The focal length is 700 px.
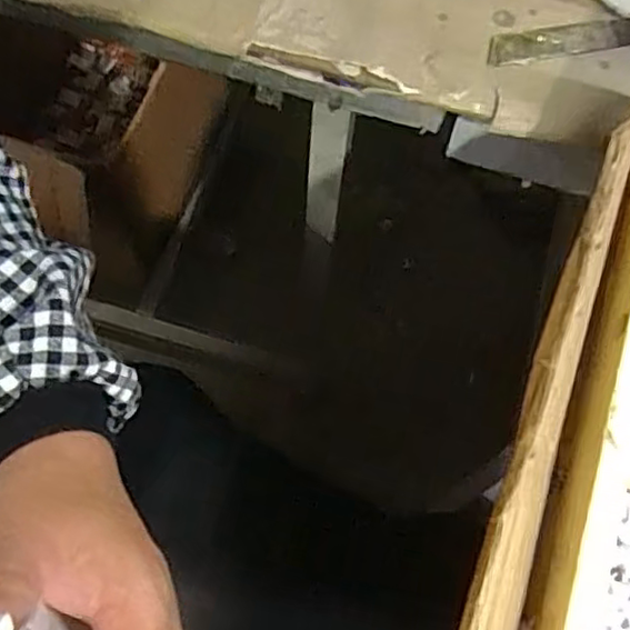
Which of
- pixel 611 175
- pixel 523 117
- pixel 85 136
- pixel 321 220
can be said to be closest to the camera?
pixel 611 175

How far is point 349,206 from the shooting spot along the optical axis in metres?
1.175

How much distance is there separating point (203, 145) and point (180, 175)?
0.064 m

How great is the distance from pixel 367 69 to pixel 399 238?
2.861 ft

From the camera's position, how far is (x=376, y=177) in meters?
1.157

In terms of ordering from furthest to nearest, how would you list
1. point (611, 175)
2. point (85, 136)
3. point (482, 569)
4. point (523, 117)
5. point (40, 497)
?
point (85, 136) → point (523, 117) → point (611, 175) → point (40, 497) → point (482, 569)

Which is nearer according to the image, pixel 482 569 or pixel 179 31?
pixel 482 569

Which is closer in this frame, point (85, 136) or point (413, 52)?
point (413, 52)

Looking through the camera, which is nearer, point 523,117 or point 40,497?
point 40,497

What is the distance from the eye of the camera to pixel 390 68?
0.318 m

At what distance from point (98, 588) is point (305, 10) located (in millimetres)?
265

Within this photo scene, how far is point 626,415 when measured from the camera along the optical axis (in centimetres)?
22.6

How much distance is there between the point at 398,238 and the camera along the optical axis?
118.0cm

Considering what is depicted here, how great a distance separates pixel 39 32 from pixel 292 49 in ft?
3.172

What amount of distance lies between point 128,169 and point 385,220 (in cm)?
42.1

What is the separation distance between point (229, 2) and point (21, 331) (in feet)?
0.604

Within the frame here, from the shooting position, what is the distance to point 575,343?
0.806 ft

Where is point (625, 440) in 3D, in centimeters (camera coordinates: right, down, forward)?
(10.1, 4.1, 22.2)

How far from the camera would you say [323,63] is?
1.053ft

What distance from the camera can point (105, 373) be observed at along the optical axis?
274 millimetres

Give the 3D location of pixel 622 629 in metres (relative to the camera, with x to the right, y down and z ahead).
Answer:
(0.095, 0.097, 0.210)

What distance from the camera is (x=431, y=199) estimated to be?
3.763 ft

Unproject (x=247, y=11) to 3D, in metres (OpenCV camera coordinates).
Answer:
(-0.031, -0.142, 0.329)
